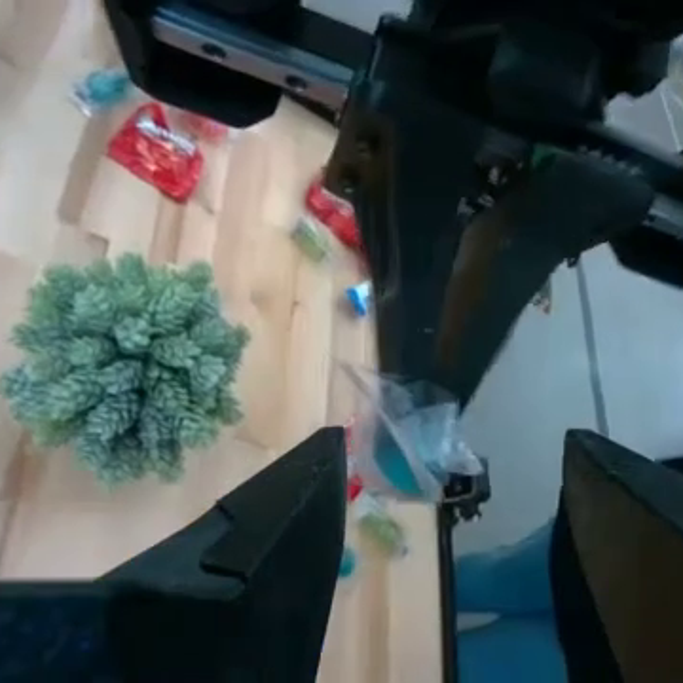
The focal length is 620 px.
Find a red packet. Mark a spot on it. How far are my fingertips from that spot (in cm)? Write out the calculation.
Where the fingertips would meet: at (459, 455), depth ≈ 11.0 cm
Red packet: at (158, 154), depth ≈ 56.0 cm
Forward = object depth - fingertip depth = 56.0 - 11.0 = 45.0 cm
Right of the fingertips ≈ -23.3 cm
Down from the fingertips ≈ -19.6 cm
Total distance = sqrt(forward^2 + right^2 + down^2) = sqrt(45.0^2 + (-23.3)^2 + (-19.6)^2) = 54.3 cm
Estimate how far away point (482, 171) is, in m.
0.161
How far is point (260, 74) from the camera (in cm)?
15.0
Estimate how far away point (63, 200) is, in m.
0.492
